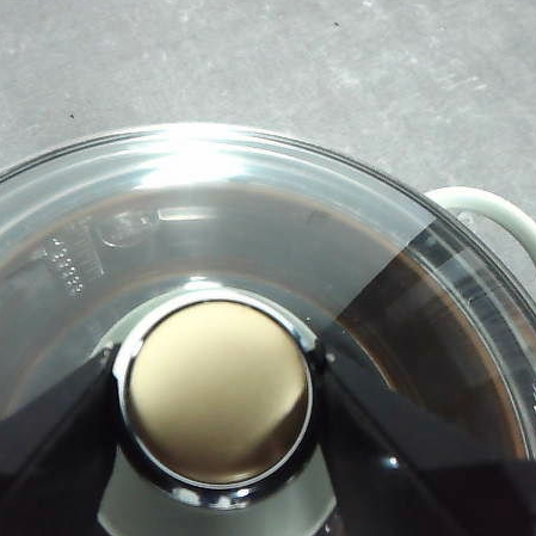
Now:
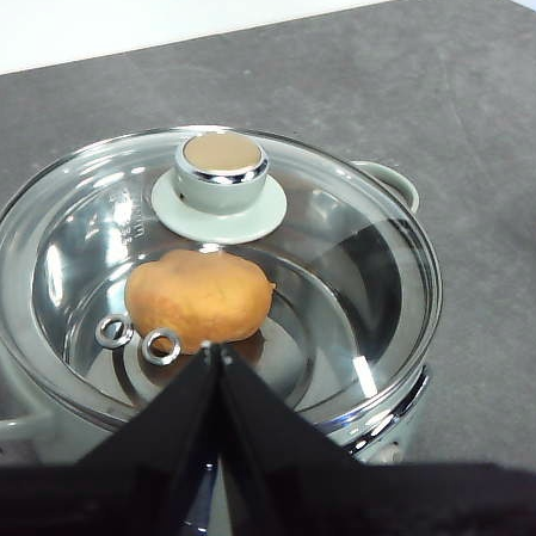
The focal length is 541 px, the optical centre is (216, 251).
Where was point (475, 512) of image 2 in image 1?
on the gripper
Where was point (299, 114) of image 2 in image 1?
out of view
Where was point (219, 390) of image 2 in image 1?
on the gripper
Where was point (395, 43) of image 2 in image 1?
out of view
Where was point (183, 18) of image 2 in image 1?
out of view
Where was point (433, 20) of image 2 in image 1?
out of view
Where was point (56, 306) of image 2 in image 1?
out of view
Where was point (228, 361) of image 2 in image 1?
on the gripper
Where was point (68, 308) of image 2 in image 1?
out of view
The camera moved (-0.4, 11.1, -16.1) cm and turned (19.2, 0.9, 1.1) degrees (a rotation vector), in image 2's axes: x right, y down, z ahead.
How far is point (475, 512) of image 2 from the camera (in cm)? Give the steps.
Same point in image 1: it moves with the camera, so can't triangulate
Depth by eye ~ 5.2 cm
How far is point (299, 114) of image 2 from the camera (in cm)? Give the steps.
Same point in image 1: out of view, so can't triangulate
Depth by eye ~ 67.7 cm
